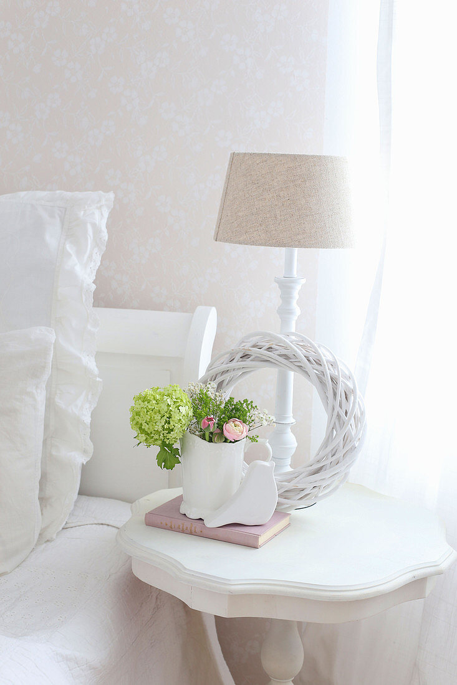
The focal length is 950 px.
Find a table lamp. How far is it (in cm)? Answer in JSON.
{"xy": [291, 226], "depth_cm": 143.8}
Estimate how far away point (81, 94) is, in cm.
193.9
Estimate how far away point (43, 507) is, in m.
1.673
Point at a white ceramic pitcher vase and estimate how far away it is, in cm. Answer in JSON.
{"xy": [209, 473], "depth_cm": 143.4}
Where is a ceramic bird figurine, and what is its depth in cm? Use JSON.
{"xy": [249, 499], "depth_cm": 142.4}
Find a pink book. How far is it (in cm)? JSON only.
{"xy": [222, 532], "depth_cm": 143.1}
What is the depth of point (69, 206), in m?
1.739
